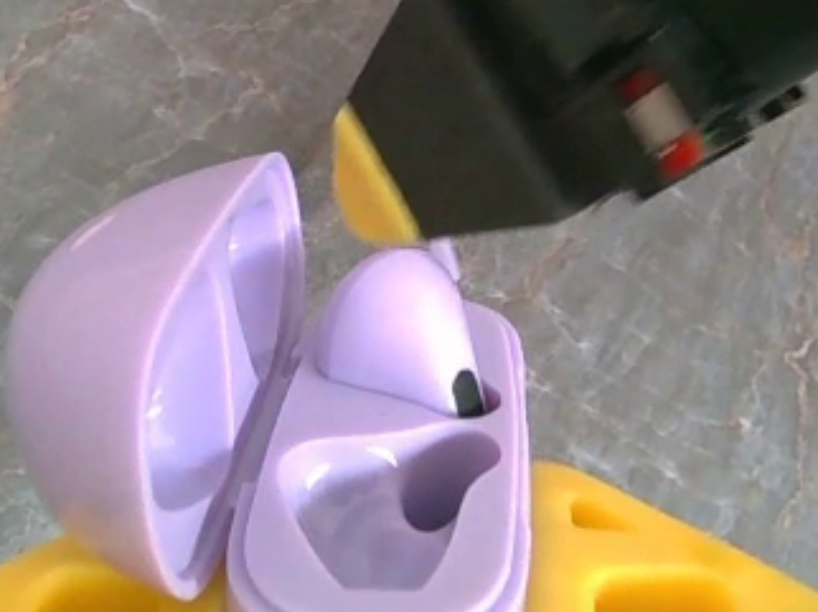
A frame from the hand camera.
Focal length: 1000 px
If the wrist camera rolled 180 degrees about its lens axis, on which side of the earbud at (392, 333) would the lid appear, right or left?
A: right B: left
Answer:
A
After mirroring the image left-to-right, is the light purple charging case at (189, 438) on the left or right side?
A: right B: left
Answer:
A
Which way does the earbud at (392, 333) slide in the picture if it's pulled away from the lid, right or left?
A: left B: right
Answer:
B
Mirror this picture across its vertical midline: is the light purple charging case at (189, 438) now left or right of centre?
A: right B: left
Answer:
A
